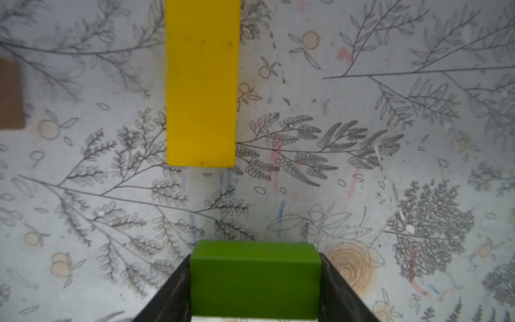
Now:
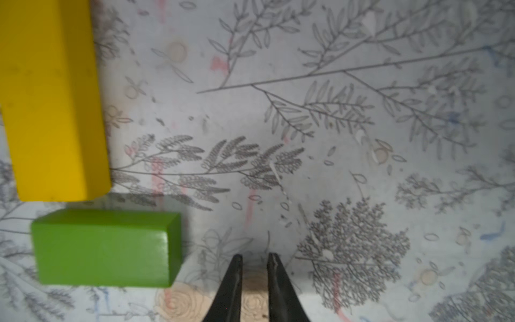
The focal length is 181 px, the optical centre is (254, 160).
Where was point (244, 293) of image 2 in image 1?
[337, 264]
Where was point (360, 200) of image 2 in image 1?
[441, 182]
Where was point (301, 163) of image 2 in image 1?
[400, 147]
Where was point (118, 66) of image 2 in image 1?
[256, 47]
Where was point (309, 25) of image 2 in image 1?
[421, 30]
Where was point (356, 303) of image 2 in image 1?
[427, 272]
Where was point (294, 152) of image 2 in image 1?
[395, 137]
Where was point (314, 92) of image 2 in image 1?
[418, 87]
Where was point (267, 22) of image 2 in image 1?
[388, 23]
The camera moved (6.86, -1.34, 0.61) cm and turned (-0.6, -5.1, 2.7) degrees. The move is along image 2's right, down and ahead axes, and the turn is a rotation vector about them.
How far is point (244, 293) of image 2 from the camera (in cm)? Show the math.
Match in image 1: (337, 264)
Lens distortion: small, but non-square pixels can throw off triangulation
Depth ≈ 10.1 cm
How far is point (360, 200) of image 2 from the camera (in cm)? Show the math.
Match in image 1: (441, 182)
Lens distortion: small
Without the rotation = (441, 182) rotated by (0.6, 5.1, -2.7) degrees = (478, 172)
Disparity in x = 478 − 360 = 118 px
Pixels from centre = 478 − 254 = 224 px
Depth = (focal length × move right − pixels from centre × move ahead) / disparity = (181 × 6.86 − 224 × 0.61) / 118 = (1241.66 − 136.64) / 118 = 1105.02 / 118 = 9.4 cm
